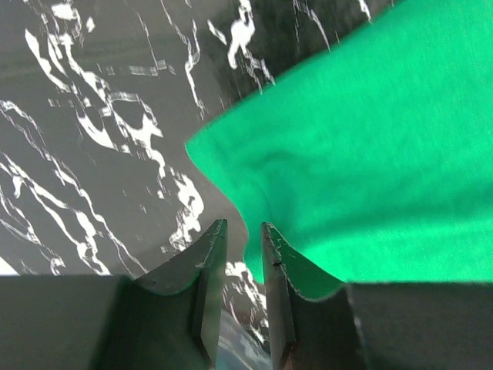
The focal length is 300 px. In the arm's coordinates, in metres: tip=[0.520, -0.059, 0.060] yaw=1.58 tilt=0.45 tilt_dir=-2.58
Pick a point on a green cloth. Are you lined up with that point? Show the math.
Green cloth: at (363, 154)
Where the gripper would land: (259, 191)
Offset right in the image ≈ 0.055 m
Offset up in the image ≈ 0.027 m
Image right, in the arm's axes = (cos(yaw), sin(yaw)) = (cos(1.58), sin(1.58)) = (-0.009, 1.000)
Image up, in the arm's axes = (-sin(yaw), cos(yaw)) = (-1.000, -0.009)
Move = offset right × image right + offset up × image up = 0.055 × (-0.009, 1.000) + 0.027 × (-1.000, -0.009) = (-0.027, 0.055) m
Target = tip + move = (0.520, -0.059) + (-0.027, 0.055) = (0.493, -0.004) m
Length of the move = √((-0.027)² + 0.055²) = 0.061 m
Lined up (within 0.02 m)? 0.061 ≥ 0.02, so no
